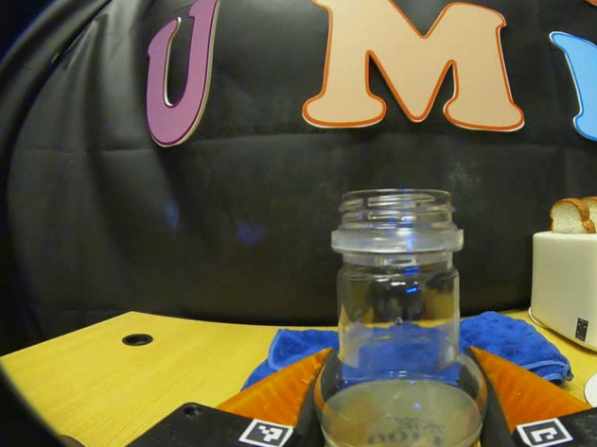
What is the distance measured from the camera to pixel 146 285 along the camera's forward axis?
538mm

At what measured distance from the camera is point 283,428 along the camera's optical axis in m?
0.071

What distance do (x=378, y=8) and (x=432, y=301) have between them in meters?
0.548

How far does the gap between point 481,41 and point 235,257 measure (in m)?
0.594

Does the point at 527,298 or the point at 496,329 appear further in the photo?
the point at 527,298

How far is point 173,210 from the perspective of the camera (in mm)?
500

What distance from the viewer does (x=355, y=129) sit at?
1.359ft

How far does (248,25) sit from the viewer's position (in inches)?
17.40

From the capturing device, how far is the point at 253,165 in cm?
45.3

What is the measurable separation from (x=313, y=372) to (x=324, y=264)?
13.30 inches

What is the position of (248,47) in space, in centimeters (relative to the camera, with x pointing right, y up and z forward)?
(-11.6, 33.4, 44.1)

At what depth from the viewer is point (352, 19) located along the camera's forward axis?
39.8 cm

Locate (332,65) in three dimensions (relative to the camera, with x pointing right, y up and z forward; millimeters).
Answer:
(33, 276, 411)

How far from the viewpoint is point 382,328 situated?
0.278ft

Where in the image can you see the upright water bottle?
(397,350)

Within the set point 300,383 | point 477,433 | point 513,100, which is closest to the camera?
point 477,433

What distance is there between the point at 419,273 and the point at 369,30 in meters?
0.493

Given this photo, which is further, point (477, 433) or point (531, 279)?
point (531, 279)
